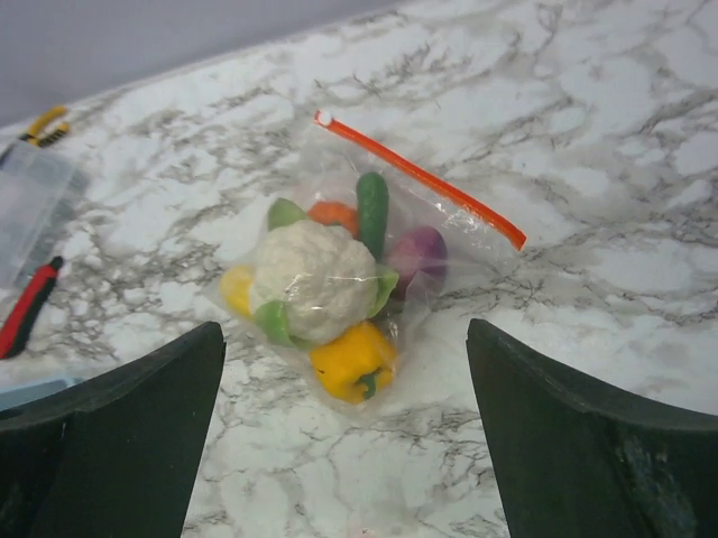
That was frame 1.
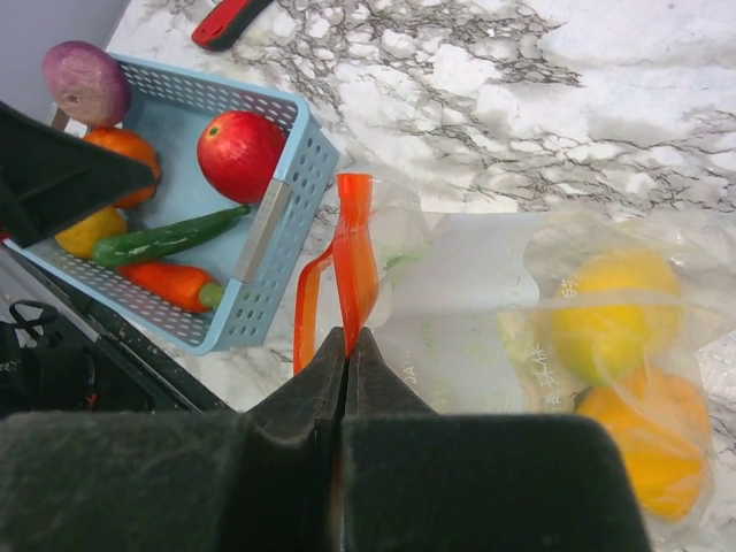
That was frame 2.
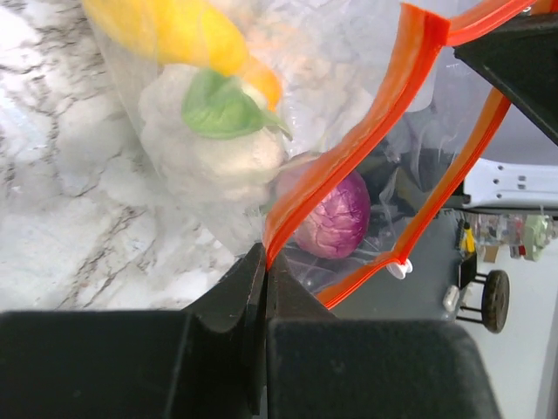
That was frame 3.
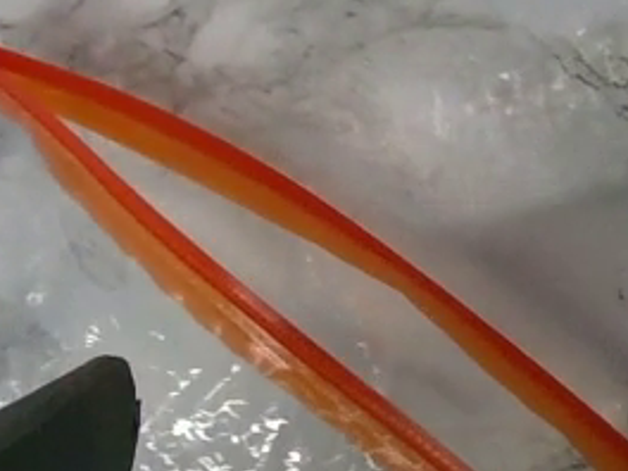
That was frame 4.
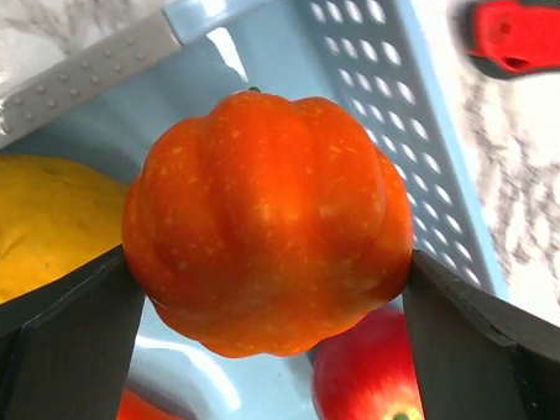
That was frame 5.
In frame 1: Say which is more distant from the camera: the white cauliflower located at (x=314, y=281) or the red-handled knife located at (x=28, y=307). The red-handled knife is further.
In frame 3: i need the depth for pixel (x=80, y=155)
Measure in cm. The camera is 25.9 centimeters from pixel (x=80, y=155).
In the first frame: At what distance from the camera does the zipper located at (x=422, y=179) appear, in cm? The camera is 41.6 centimeters from the zipper located at (x=422, y=179).
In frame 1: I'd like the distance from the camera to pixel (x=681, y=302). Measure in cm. 37.6 centimeters from the camera.
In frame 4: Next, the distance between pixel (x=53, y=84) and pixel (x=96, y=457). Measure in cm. Around 10.9 centimeters.
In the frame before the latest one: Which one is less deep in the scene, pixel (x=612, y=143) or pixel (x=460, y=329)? Looks like pixel (x=612, y=143).
